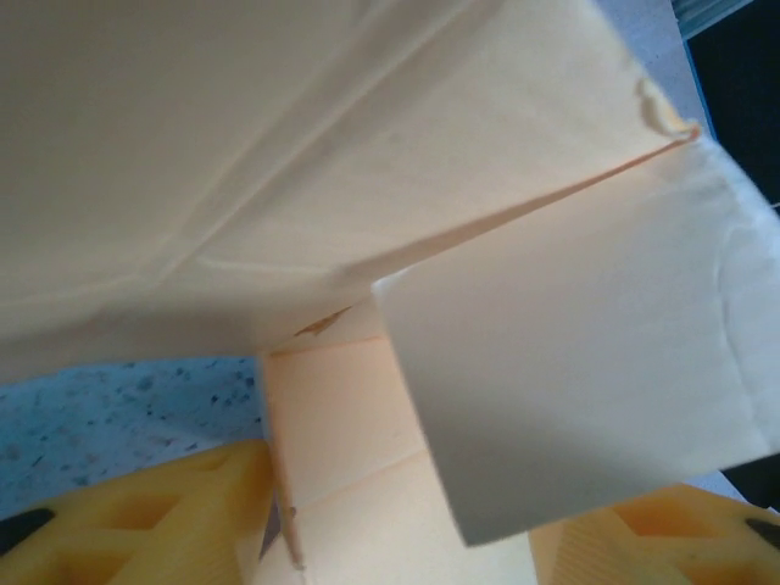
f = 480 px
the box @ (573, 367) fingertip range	45 mm.
